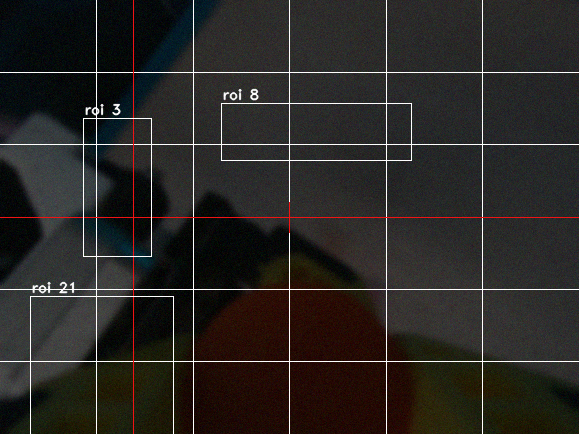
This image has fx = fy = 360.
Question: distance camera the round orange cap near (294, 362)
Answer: 7.4 cm

